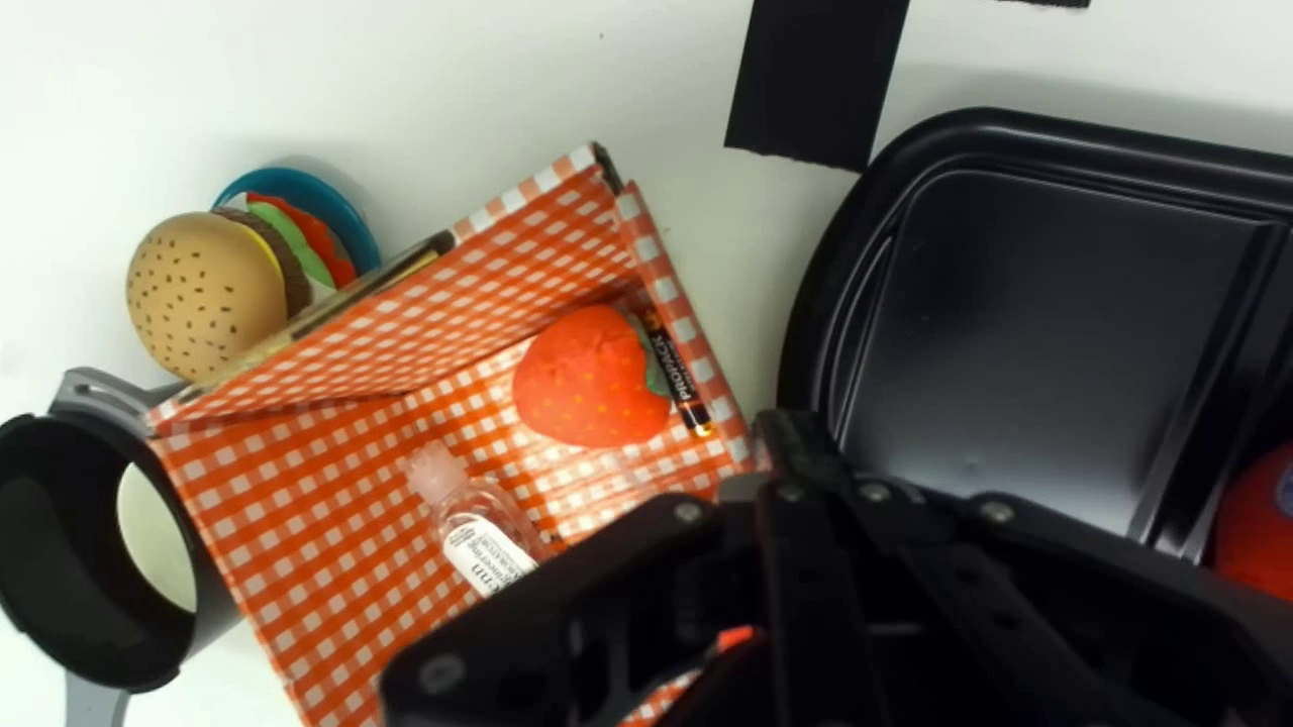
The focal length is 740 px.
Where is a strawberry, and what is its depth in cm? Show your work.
Location: (586, 400)
Opposite edges: (557, 321), (611, 446)
Apparent span = sqrt((611 - 557)^2 + (446 - 321)^2) = 136 px
True span: about 4.6 cm
Distance from the camera = focal length * true span / apparent span = 740 * 4.6 / 136 = 25.0 cm
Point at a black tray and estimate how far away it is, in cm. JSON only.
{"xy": [1034, 354], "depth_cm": 24.5}
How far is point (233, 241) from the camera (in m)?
0.263
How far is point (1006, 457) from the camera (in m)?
0.256
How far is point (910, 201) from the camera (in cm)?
23.2
